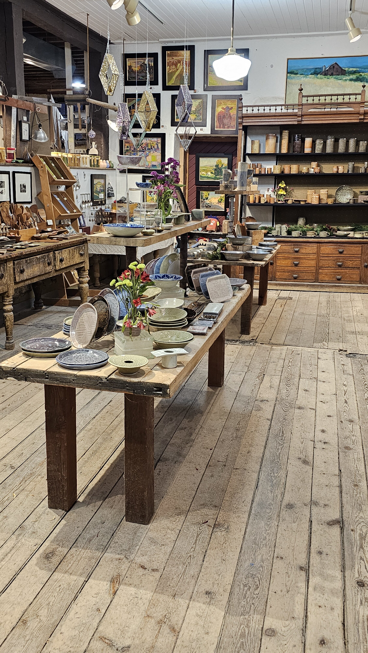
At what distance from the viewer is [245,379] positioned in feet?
15.0

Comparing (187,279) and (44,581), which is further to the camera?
(187,279)

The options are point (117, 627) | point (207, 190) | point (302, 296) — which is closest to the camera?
point (117, 627)

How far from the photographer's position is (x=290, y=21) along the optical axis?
8008 millimetres

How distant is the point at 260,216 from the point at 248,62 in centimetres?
403

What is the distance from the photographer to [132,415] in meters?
2.46

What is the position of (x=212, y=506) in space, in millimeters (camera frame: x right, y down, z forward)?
(141, 891, 2742)

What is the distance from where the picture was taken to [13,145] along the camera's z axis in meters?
6.45

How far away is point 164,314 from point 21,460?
1.17 meters

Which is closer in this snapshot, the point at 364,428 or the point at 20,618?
the point at 20,618

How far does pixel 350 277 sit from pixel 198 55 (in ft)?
14.5

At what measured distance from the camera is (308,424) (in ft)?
12.3

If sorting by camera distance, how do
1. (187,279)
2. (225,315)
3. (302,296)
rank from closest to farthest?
(225,315), (187,279), (302,296)

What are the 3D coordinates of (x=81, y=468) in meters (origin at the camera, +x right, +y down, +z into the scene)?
(-0.57, 0.79, 3.08)

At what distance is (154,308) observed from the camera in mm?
3148

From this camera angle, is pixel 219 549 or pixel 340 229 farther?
pixel 340 229

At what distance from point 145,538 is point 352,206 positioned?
25.2 ft

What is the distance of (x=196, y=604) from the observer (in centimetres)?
210

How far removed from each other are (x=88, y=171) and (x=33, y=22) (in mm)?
2068

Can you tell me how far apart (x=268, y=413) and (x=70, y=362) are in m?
1.85

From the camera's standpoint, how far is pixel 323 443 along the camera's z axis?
3469mm

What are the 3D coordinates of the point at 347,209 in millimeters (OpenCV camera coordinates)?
(2669, -1917, 9102)

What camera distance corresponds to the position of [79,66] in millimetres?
9586
